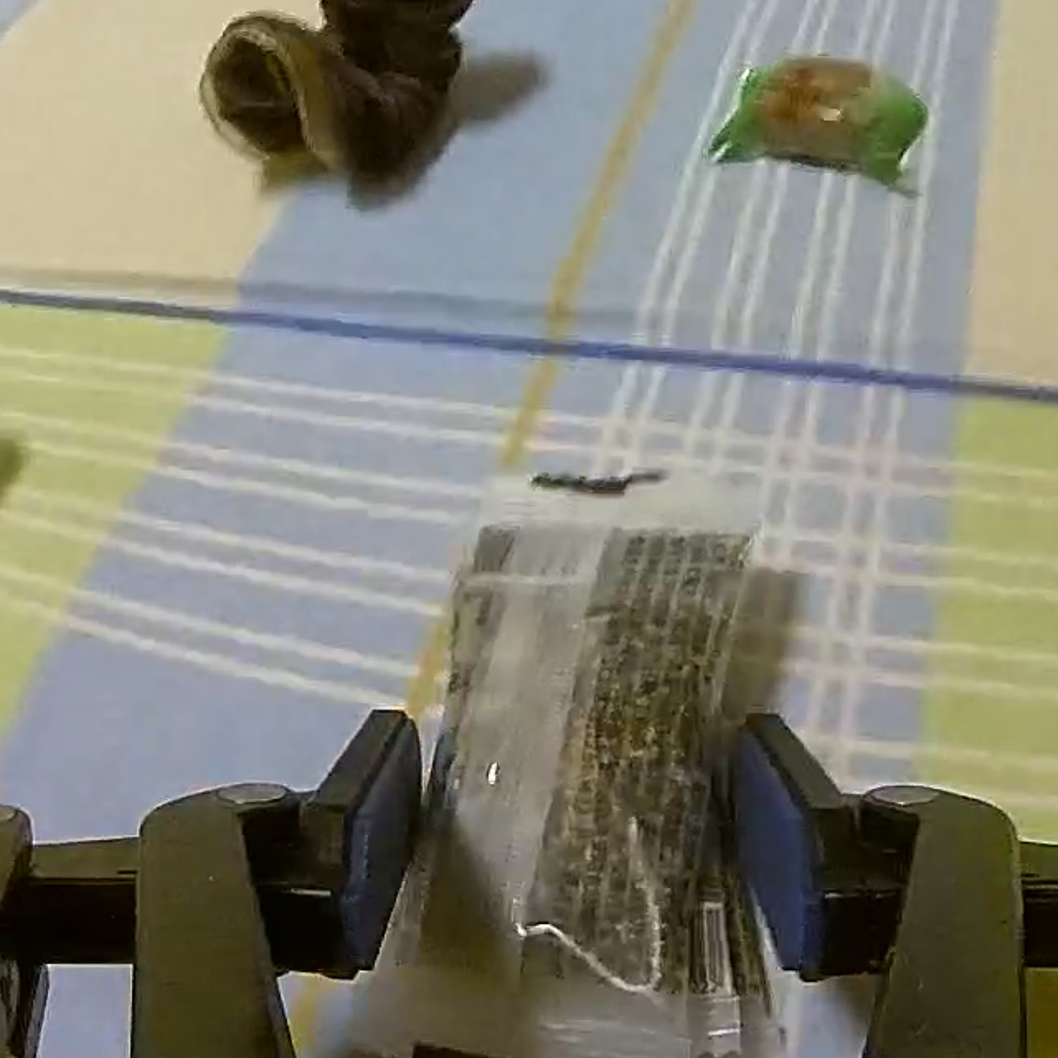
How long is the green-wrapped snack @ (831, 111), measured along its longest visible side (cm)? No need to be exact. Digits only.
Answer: 4
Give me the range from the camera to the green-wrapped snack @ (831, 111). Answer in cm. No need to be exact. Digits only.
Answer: 24
